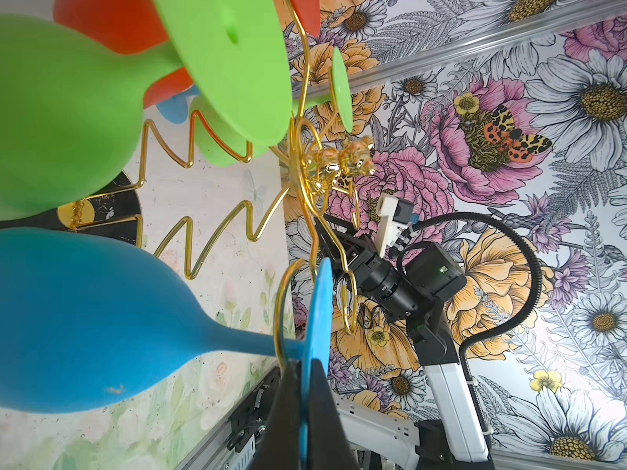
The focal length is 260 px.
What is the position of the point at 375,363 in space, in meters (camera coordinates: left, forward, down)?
(-0.191, 0.844, 0.373)

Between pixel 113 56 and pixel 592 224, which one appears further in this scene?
pixel 592 224

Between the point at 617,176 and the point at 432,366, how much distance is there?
659 millimetres

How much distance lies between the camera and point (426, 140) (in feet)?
2.54

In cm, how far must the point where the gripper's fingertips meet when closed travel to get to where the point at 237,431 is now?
54.5

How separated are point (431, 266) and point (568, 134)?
1.978 feet

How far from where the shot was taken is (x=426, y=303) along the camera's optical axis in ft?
1.38

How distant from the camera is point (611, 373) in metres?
0.67

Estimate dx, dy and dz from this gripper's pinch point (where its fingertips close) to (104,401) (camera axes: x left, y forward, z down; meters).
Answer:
(0.065, -0.009, 0.003)

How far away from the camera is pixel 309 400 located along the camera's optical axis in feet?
0.25

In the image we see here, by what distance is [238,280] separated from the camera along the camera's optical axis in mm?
575

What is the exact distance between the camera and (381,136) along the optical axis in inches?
32.02

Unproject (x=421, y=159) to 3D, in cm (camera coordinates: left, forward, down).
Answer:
(-31.5, 78.0, -20.9)

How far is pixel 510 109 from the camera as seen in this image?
27.84 inches

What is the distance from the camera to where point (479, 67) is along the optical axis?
724mm

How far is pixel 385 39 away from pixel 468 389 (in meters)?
0.74

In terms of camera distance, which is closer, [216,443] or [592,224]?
[216,443]

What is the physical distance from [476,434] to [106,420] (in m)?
0.53

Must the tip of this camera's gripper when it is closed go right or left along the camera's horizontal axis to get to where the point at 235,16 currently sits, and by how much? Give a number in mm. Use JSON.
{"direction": "left", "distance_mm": 23}

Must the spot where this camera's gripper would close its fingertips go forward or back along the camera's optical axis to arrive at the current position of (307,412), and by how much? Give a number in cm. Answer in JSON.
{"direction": "back", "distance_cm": 2.2}

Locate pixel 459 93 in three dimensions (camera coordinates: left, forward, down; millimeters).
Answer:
(-405, 742, -370)

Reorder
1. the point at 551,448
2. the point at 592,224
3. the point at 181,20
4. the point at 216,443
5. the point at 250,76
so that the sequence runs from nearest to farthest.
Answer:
1. the point at 181,20
2. the point at 250,76
3. the point at 216,443
4. the point at 592,224
5. the point at 551,448

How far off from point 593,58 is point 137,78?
0.98m

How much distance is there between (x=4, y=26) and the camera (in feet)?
0.29

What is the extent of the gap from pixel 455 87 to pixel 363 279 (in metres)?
0.66

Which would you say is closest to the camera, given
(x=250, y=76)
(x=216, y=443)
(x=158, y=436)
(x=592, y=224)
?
(x=250, y=76)

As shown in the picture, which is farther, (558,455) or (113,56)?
(558,455)
